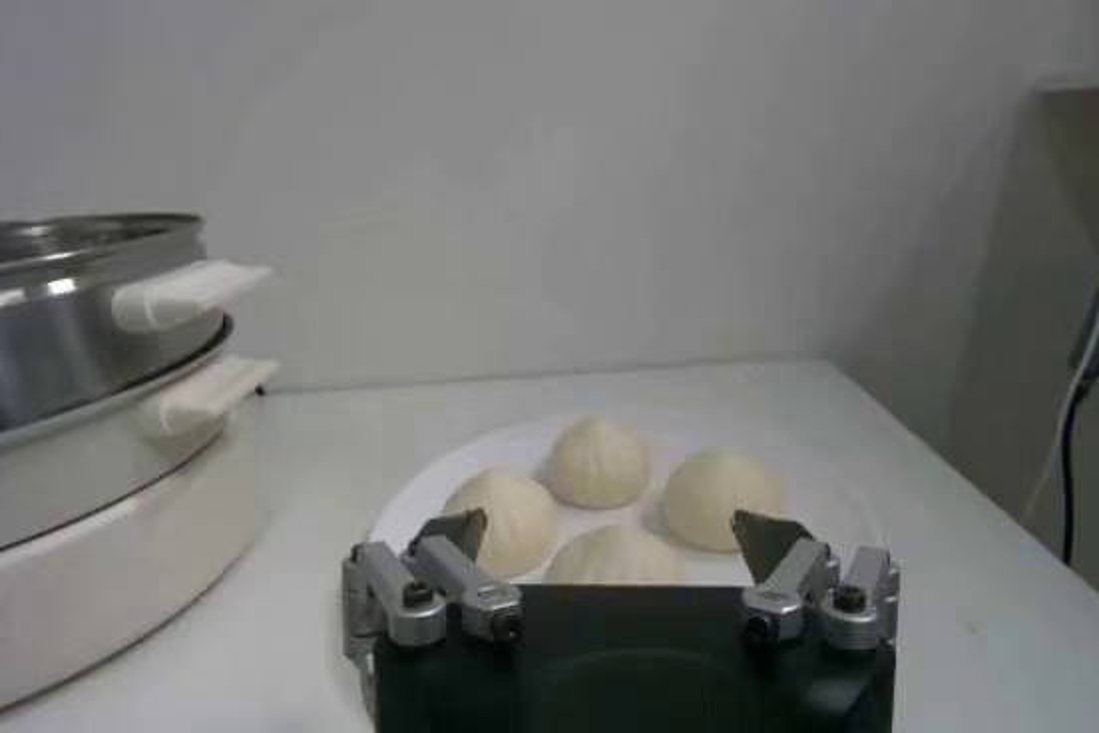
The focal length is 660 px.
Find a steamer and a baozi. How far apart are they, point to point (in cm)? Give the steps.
Steamer: pixel (74, 319), depth ≈ 31.3 cm
Baozi: pixel (598, 463), depth ≈ 46.6 cm
Gap across the image ≈ 27.0 cm
Depth gap = 46.6 − 31.3 = 15.3 cm
Total distance = √(gap across the image² + depth gap²) = √(27.0² + 15.3²) = 31.0 cm
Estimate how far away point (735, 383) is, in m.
0.681
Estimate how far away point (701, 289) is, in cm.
70.7
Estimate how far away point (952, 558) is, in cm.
39.9
